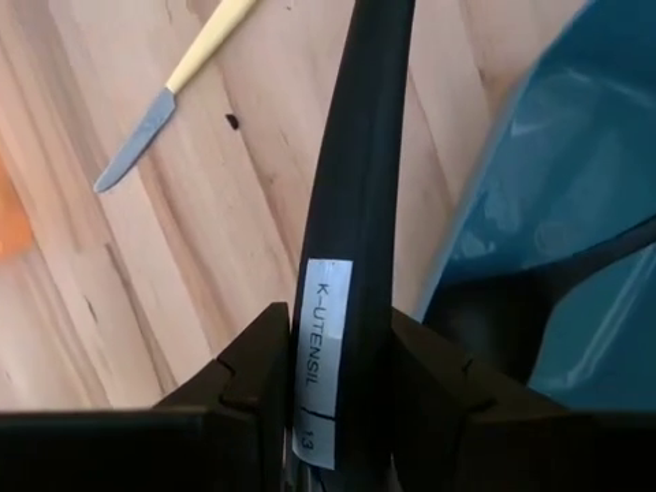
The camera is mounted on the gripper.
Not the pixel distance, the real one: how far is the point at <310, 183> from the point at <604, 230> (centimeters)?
22.7 centimeters

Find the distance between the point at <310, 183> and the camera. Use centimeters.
35.7 centimeters

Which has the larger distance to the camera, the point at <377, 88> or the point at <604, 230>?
the point at <604, 230>

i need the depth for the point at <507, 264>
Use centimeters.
36.3 centimeters

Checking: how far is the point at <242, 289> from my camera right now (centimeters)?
37.2 centimeters

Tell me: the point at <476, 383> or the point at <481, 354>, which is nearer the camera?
the point at <476, 383>

